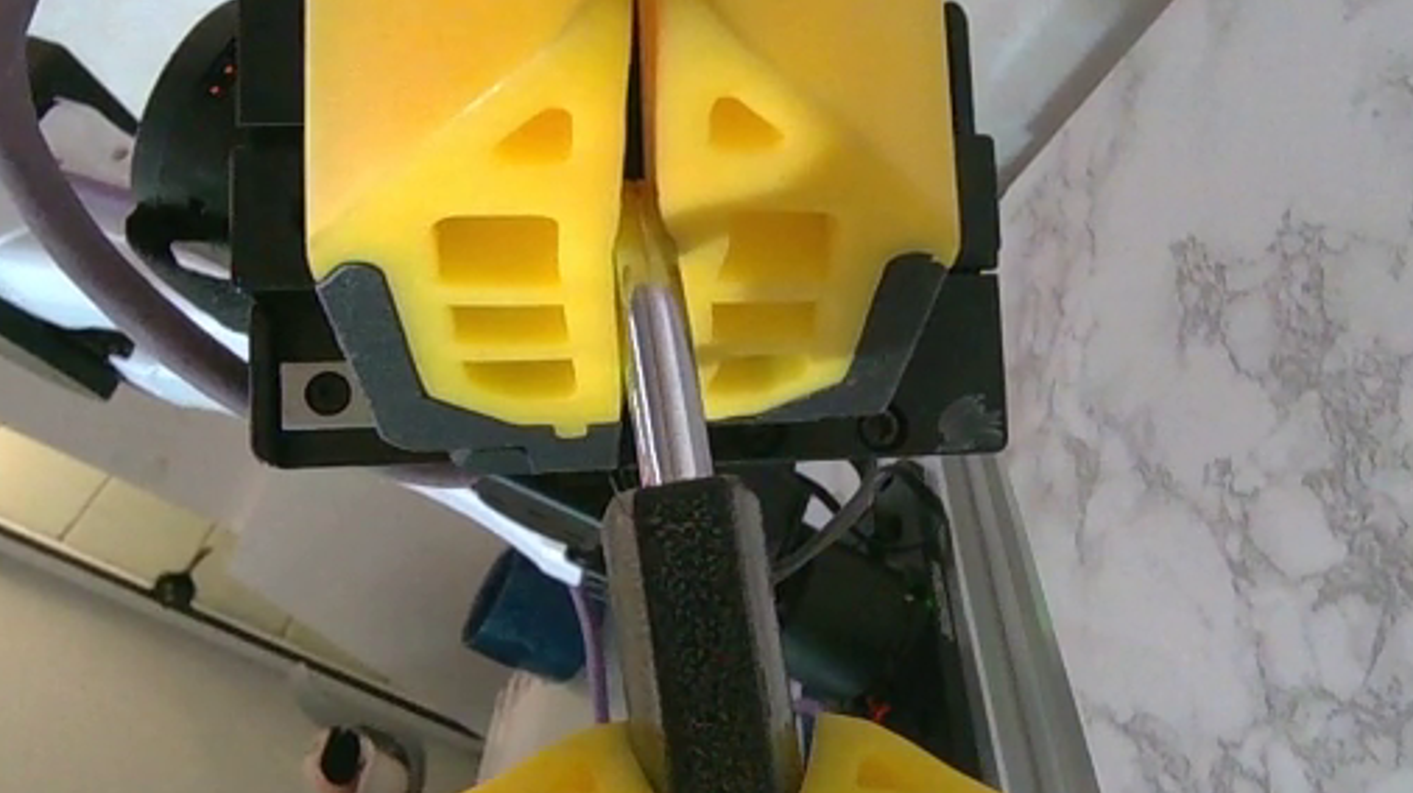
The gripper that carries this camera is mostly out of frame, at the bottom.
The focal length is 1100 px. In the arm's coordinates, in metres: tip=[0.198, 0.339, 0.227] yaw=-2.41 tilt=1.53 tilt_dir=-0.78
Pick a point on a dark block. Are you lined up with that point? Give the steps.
Dark block: pixel (705, 663)
Where the gripper would land if it went straight down: below the image
Offset right in the image ≈ 0.017 m
Offset up in the image ≈ -0.008 m (as if seen from straight overhead; perspective puts the point's pixel above the landing spot)
Image right, in the arm's axes = (cos(yaw), sin(yaw)) = (cos(-2.41), sin(-2.41)) = (-0.744, -0.668)
Image up, in the arm's axes = (-sin(yaw), cos(yaw)) = (0.668, -0.744)
Move = offset right × image right + offset up × image up = 0.017 × (-0.744, -0.668) + (-0.008) × (0.668, -0.744) = (-0.018, -0.005) m
New position = tip + move = (0.198, 0.339) + (-0.018, -0.005) = (0.180, 0.334) m
Length of the move = √((-0.018)² + (-0.005)²) = 0.019 m
Lined up (within 0.02 m)? 0.019 < 0.02, so yes
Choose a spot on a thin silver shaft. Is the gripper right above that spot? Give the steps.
Thin silver shaft: pixel (657, 369)
Where the gripper would land if it went straight down: below the image
Offset right in the image ≈ 0.026 m
Offset up in the image ≈ 0.011 m
Image right, in the arm's axes = (cos(yaw), sin(yaw)) = (cos(-2.41), sin(-2.41)) = (-0.744, -0.668)
Image up, in the arm's axes = (-sin(yaw), cos(yaw)) = (0.668, -0.744)
Move = offset right × image right + offset up × image up = 0.026 × (-0.744, -0.668) + 0.011 × (0.668, -0.744) = (-0.012, -0.026) m
New position = tip + move = (0.198, 0.339) + (-0.012, -0.026) = (0.186, 0.313) m
Length of the move = √((-0.012)² + (-0.026)²) = 0.029 m
Lined up (within 0.02 m)? 0.029 ≥ 0.02, so no
